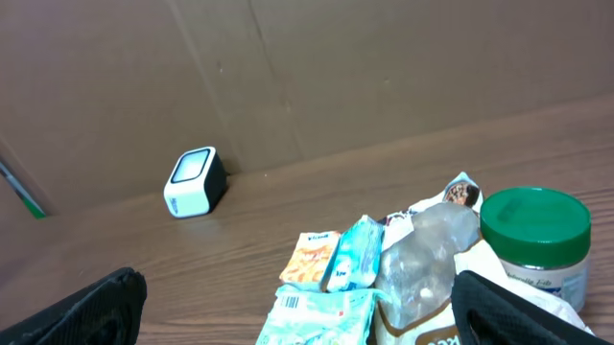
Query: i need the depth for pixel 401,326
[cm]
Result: 24.7
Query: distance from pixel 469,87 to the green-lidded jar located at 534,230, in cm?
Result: 39.3
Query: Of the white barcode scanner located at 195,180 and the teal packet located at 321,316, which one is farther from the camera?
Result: white barcode scanner
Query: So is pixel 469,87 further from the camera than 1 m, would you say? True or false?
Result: false
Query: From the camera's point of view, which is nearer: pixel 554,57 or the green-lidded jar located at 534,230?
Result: green-lidded jar located at 534,230
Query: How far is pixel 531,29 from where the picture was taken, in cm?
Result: 47.7
